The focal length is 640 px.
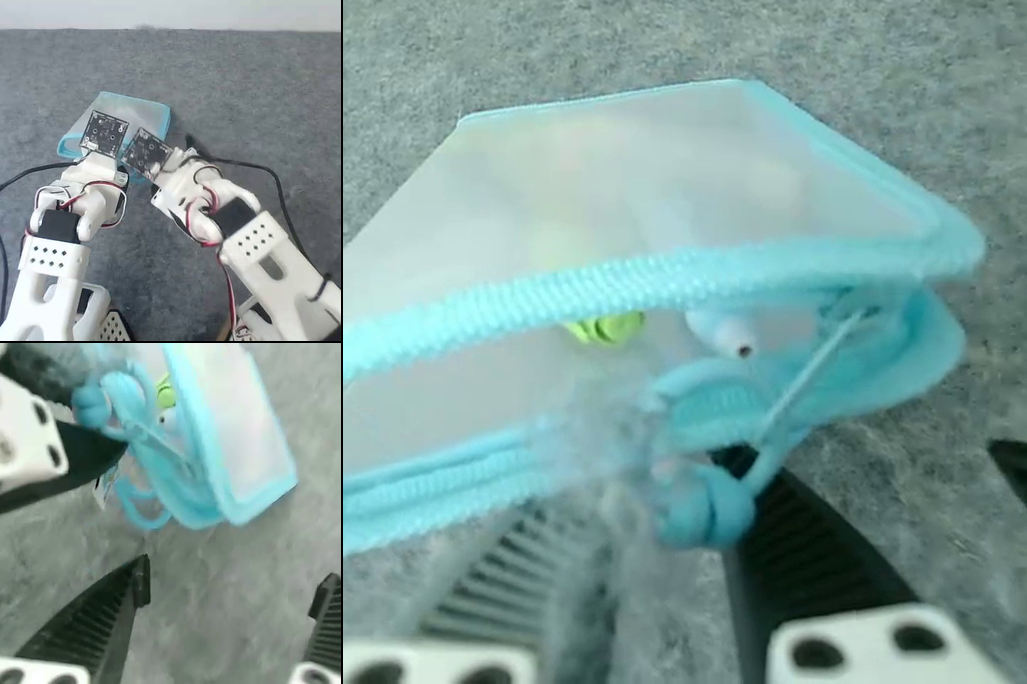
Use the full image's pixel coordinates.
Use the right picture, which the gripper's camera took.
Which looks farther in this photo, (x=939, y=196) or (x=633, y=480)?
(x=939, y=196)

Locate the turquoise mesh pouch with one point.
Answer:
(635, 187)

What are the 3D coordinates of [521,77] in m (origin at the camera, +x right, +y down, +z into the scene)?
(-0.067, -0.108, 0.269)

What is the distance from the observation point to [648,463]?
0.102 m

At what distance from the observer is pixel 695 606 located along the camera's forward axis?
20.2 cm

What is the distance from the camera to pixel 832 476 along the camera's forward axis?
20.3 cm

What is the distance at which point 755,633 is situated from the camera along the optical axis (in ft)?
0.263

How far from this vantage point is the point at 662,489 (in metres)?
0.099

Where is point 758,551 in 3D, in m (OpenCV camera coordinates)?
(0.011, 0.031, 0.095)

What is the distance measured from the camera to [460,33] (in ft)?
0.924

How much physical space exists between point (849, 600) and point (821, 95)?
20.2 cm

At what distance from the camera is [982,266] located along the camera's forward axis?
209mm

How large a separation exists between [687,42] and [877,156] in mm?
91

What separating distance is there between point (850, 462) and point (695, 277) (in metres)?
0.127

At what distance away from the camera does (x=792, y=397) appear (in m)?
0.117

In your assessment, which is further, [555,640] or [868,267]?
[868,267]

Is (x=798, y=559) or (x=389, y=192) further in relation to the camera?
(x=389, y=192)

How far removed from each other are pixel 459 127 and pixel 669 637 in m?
0.202
